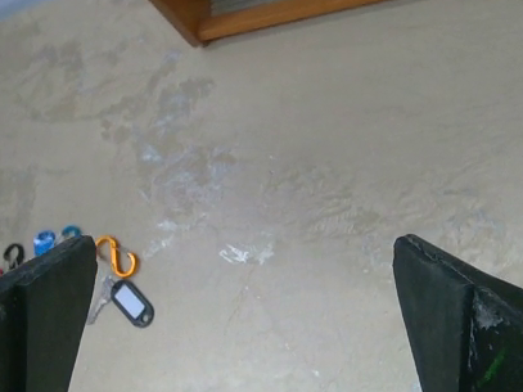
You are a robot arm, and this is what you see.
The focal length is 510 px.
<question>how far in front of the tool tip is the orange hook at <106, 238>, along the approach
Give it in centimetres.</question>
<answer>17.3 cm</answer>
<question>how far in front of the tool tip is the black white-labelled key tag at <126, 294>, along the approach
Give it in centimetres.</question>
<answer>12.0 cm</answer>
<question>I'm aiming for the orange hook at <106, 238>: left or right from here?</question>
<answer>left</answer>
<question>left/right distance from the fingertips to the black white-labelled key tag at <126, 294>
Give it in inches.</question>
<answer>4.0 in left</answer>
